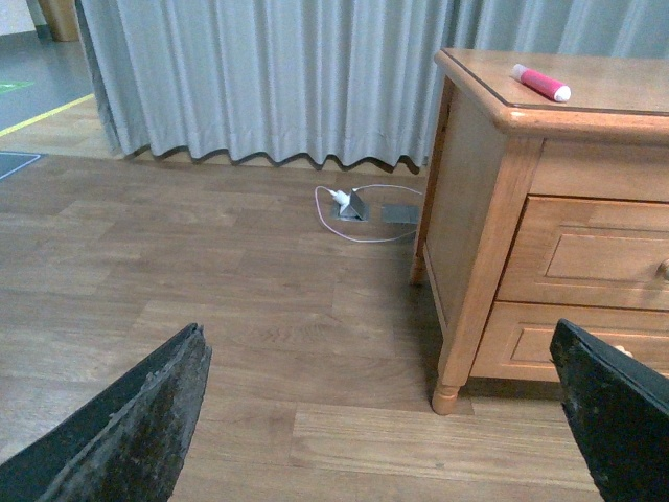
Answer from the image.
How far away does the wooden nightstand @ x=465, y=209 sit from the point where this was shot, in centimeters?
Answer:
57.1
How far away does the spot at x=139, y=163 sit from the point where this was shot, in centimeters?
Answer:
154.2
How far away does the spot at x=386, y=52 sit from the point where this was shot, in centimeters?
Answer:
134.7
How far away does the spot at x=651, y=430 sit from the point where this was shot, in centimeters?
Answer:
7.1
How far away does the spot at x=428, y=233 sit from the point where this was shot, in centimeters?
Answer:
90.0
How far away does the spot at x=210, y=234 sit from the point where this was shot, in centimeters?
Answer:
115.3
